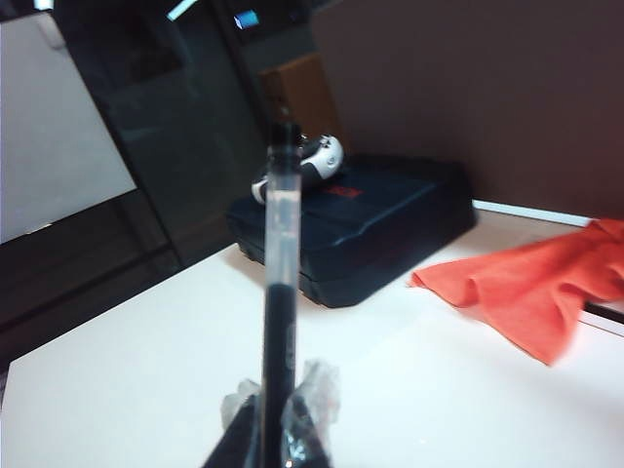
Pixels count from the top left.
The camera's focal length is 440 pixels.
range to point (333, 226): 0.572 m.
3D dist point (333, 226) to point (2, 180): 2.087 m.
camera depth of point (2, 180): 2.039 m.
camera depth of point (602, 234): 0.468 m.
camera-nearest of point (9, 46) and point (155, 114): Point (9, 46).
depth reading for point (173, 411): 0.492 m.
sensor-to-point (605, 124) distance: 0.447 m.
